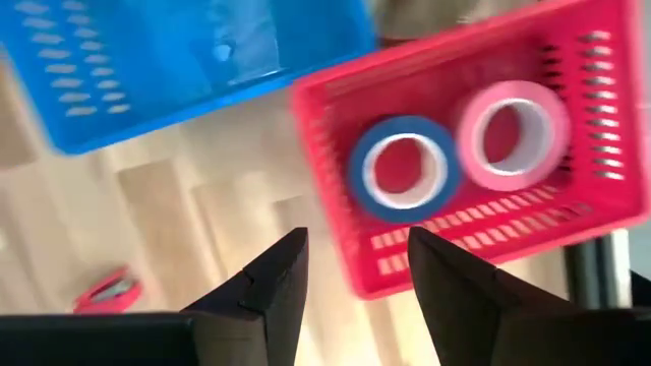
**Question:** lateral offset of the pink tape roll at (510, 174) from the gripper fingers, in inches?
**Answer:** The sideways correction needed to align the end effector with the pink tape roll at (510, 174) is 3.5 inches to the right.

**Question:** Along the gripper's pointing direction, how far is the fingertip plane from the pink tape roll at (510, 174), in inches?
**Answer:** The remaining forward travel before the fingers are even with the pink tape roll at (510, 174) is 3.0 inches.

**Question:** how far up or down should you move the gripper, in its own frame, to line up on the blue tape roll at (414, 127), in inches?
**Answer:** The TCP, moving up or down in the gripper's own frame to center on the blue tape roll at (414, 127), needs to go 0.9 inches up.

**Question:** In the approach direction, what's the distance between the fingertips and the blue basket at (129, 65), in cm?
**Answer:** The approach depth from the fingertips to the blue basket at (129, 65) is about 10.8 centimetres.

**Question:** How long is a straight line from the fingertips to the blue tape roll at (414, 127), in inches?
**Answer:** The separation between the fingertips and the blue tape roll at (414, 127) measures 3.5 inches.

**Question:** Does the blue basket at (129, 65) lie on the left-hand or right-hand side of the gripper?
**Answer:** With respect to the fingers, the blue basket at (129, 65) is located on the left.

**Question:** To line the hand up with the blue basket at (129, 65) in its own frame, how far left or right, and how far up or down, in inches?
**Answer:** The in-plane displacement from the gripper axis to the blue basket at (129, 65) amounts to 5.1 inches to the left and 2.1 inches up.

